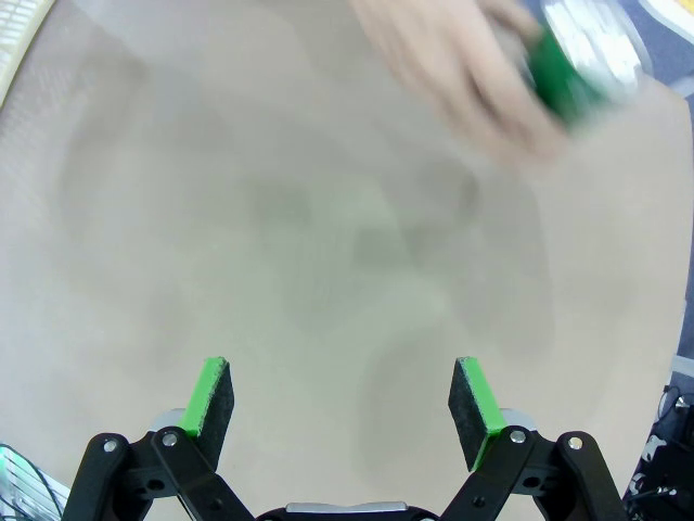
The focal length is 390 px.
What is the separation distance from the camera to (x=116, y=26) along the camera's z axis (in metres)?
0.323

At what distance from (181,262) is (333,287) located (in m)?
0.131

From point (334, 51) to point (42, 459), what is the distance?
53.7 cm

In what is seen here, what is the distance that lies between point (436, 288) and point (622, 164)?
22.5cm

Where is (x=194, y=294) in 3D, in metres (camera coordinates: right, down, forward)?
(-0.129, 0.021, 0.311)

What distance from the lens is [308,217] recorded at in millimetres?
309

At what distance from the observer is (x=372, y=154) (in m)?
0.309

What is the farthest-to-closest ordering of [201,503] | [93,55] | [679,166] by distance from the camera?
[93,55] > [679,166] > [201,503]

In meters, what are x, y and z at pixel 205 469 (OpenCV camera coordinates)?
(-0.033, 0.046, 0.077)

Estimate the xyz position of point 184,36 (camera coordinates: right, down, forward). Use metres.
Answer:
(-0.162, -0.231, 0.318)

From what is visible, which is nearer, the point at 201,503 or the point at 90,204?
the point at 201,503

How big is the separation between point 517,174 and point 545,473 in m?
0.274

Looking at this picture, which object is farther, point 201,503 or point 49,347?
point 49,347

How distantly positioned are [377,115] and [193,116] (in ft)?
0.537

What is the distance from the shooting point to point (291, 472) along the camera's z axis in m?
0.305

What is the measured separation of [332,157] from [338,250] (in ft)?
0.247

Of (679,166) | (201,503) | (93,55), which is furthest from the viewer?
(93,55)

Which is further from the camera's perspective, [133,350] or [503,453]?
[133,350]

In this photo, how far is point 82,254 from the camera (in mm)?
317

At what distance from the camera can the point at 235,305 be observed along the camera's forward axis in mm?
310

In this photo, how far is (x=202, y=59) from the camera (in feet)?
1.038

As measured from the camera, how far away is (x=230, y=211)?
0.312m

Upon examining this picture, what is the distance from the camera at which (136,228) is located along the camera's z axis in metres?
0.315
